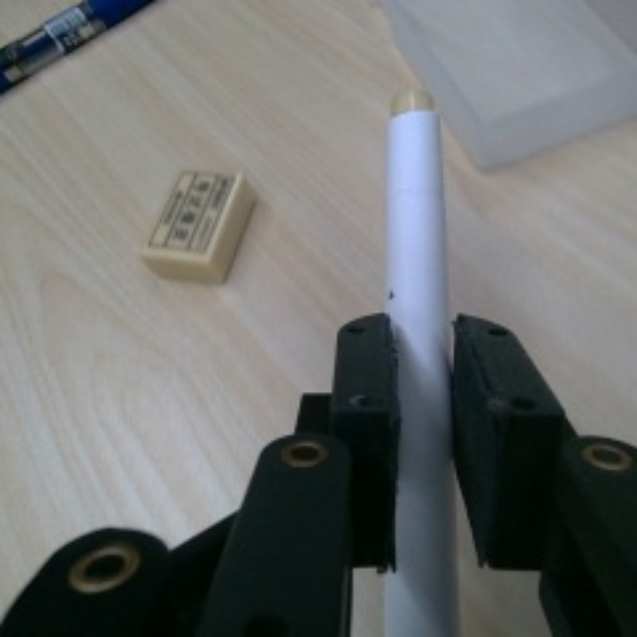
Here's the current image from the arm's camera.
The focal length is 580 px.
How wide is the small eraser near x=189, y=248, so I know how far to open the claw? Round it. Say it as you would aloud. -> two centimetres
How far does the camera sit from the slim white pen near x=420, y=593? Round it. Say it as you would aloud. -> eight centimetres
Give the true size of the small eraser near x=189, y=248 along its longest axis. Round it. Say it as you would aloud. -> three centimetres
